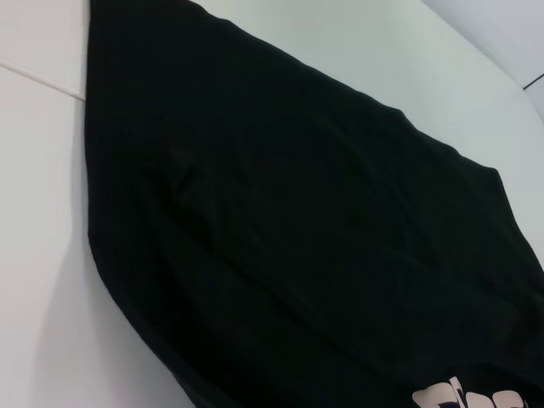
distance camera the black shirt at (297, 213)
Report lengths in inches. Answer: 13.6
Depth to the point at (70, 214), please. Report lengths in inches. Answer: 9.5
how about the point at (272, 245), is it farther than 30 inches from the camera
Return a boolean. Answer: False
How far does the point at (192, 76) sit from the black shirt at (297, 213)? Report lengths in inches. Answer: 4.6
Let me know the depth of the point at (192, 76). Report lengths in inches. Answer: 13.9
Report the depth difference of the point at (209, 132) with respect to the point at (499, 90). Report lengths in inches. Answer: -22.9
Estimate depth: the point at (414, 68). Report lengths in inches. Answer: 26.5
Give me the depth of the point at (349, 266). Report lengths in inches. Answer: 13.9
